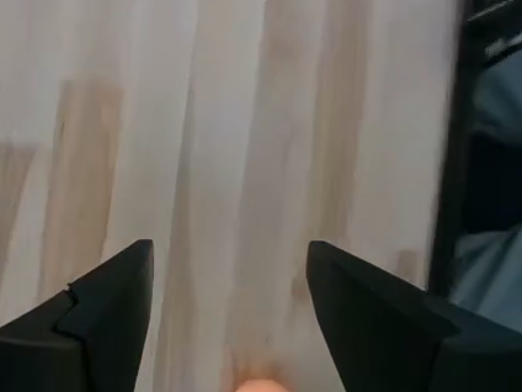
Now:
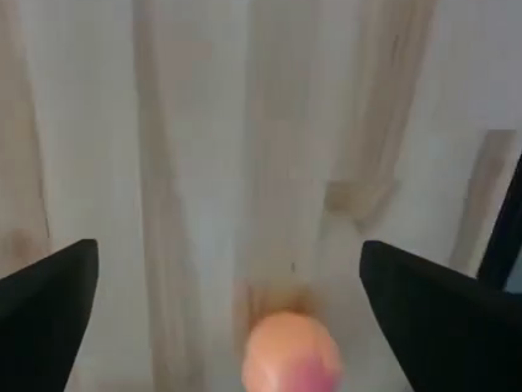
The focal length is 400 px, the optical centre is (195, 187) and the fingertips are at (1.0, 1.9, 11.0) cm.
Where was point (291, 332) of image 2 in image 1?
[264, 389]
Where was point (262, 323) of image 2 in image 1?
[243, 386]
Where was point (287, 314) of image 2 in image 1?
[262, 379]
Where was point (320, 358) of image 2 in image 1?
out of view
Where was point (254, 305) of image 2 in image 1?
[237, 371]
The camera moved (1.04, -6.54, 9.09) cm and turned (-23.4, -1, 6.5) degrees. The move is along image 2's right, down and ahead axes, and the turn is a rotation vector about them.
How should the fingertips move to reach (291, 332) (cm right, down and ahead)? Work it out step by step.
In image 1: (264, 389)
Lens distortion: small
With the camera's turn undone = (264, 389) rotated by (23.4, 1, -6.5) degrees = (275, 203)
Shift in y = 203 - 332 = -129 px
Pixels from centre = 203 - 187 = 16 px
Depth = (focal length * move down - pixels from centre * move ahead) / shift = (400 * (-6.54) - 16 * 9.09) / (-129) = (-2616 - 145.44) / (-129) = -2761.44 / (-129) = 21.4 cm
Right of the camera = (x - centre x) * depth / focal length = (291 - 195) * 21.4 / 400 = 5.1 cm
Down from the camera = (y - centre y) * depth / focal length = (332 - 187) * 21.4 / 400 = 7.8 cm
From the fingertips = (right, down, depth) - fingertips = (5.1, 7.8, 21.4) - (1.0, 1.9, 11.0) = (4.1, 5.9, 10.4) cm
Between the fingers? no
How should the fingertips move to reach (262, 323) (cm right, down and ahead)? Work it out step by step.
In image 1: (243, 386)
Lens distortion: small
With the camera's turn undone = (243, 386) rotated by (23.4, 1, -6.5) degrees = (256, 203)
Shift in y = 203 - 323 = -120 px
Pixels from centre = 203 - 187 = 16 px
Depth = (focal length * move down - pixels from centre * move ahead) / shift = (400 * (-6.54) - 16 * 9.09) / (-120) = (-2616 - 145.44) / (-120) = -2761.44 / (-120) = 23.0 cm
Right of the camera = (x - centre x) * depth / focal length = (262 - 195) * 23.0 / 400 = 3.9 cm
Down from the camera = (y - centre y) * depth / focal length = (323 - 187) * 23.0 / 400 = 7.8 cm
From the fingertips = (right, down, depth) - fingertips = (3.9, 7.8, 23.0) - (1.0, 1.9, 11.0) = (2.9, 5.9, 12.0) cm
Between the fingers? no
